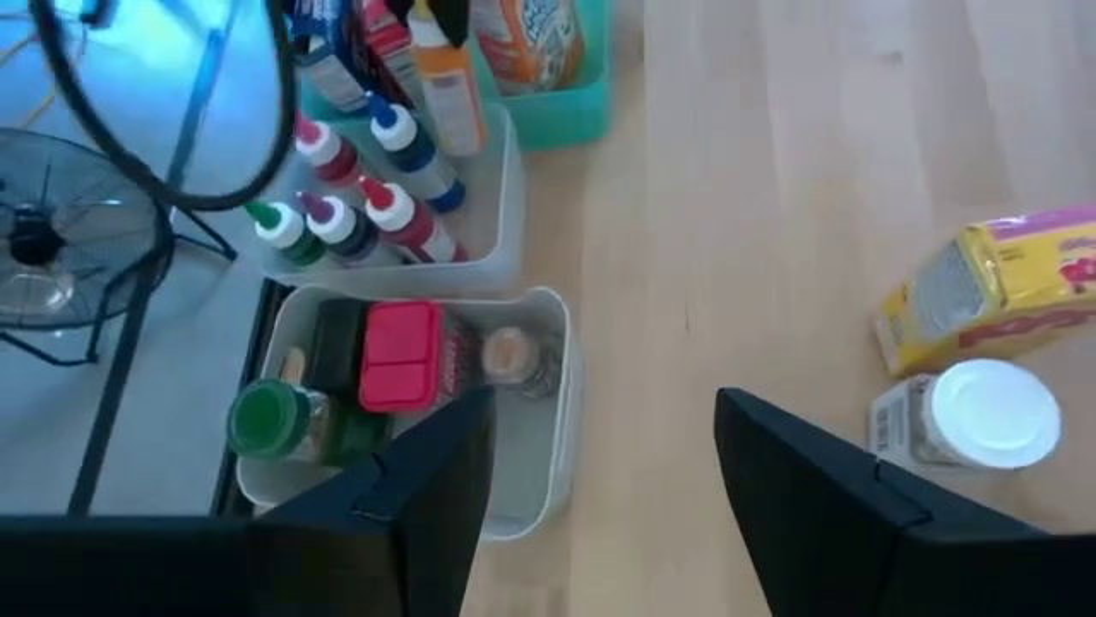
As the crow flies, the yellow box @ (999, 293) to the seasoning jar @ (971, 417) is 52mm.
The width of the seasoning jar @ (971, 417) is 43mm.
The longest visible dimension of the seasoning jar @ (971, 417) is 95mm.
The yellow box @ (999, 293) has a depth from the camera of 225mm.
